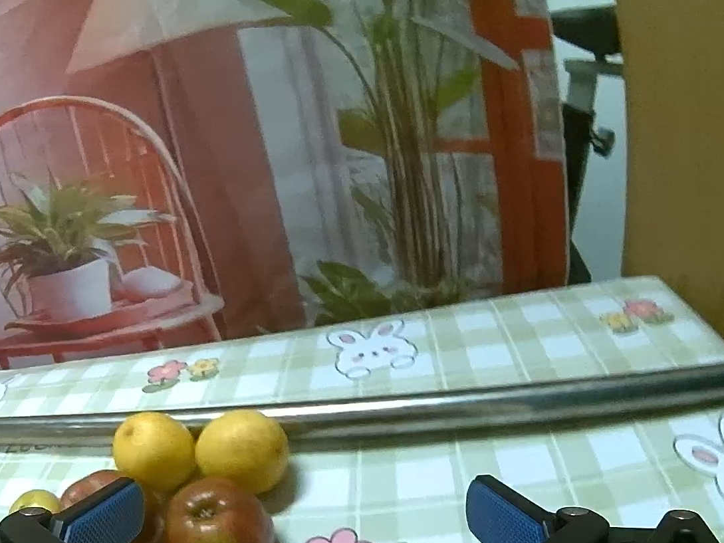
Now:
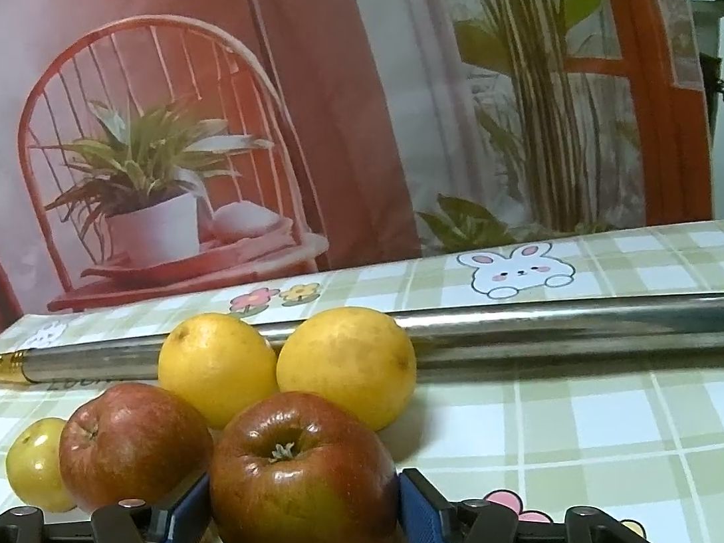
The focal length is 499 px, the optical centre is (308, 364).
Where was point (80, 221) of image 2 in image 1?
[4, 281]
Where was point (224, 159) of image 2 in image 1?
[132, 230]
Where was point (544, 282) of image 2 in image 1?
[391, 364]
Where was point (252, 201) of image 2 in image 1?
[157, 266]
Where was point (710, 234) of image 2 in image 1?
[541, 307]
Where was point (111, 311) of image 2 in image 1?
[44, 373]
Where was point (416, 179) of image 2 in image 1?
[298, 248]
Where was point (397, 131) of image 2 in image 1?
[283, 208]
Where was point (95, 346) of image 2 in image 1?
[47, 420]
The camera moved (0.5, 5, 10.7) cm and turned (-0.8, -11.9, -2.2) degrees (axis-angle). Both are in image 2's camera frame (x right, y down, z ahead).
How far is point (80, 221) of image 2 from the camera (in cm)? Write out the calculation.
In image 1: (4, 281)
Lens distortion: too large to triangulate
Depth ≈ 65.2 cm
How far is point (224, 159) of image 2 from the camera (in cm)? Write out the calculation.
In image 1: (132, 230)
Lens distortion: too large to triangulate
Depth ≈ 56.5 cm
